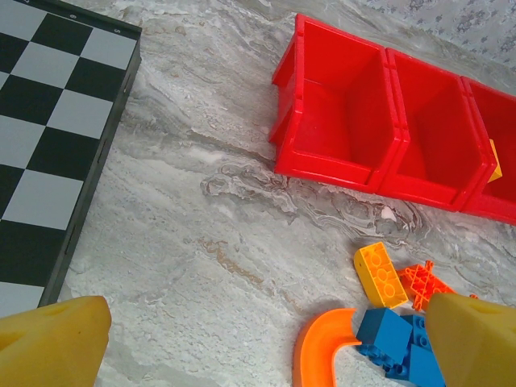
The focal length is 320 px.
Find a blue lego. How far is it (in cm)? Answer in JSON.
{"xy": [384, 332], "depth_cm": 28.4}
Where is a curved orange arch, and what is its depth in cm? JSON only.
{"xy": [326, 334], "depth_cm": 28.4}
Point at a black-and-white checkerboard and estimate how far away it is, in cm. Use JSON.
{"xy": [70, 58], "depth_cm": 28.0}
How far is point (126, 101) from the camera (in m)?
0.327
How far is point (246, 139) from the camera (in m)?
0.358
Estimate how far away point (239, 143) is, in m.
0.352
